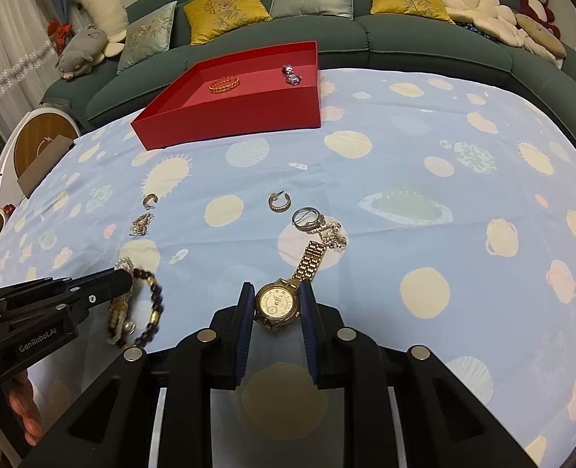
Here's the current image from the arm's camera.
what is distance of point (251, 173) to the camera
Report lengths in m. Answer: 0.219
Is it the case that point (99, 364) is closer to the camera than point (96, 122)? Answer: yes
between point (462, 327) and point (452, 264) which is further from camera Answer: point (452, 264)
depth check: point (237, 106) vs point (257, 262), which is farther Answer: point (237, 106)
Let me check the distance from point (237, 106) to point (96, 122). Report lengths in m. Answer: 1.278
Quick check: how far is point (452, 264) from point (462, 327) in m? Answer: 0.044
